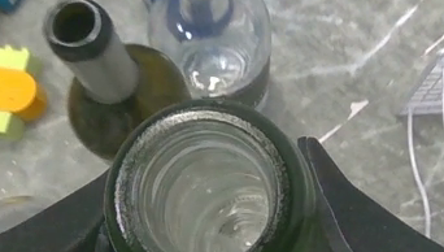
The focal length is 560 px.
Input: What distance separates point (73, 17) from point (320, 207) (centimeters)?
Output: 18.6 centimeters
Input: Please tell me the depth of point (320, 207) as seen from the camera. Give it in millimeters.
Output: 95 millimeters
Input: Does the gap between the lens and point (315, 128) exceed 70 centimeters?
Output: no
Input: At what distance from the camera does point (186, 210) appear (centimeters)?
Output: 8.9 centimeters
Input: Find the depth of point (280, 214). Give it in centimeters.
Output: 8.0 centimeters
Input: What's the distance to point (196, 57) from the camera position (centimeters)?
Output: 39.9 centimeters
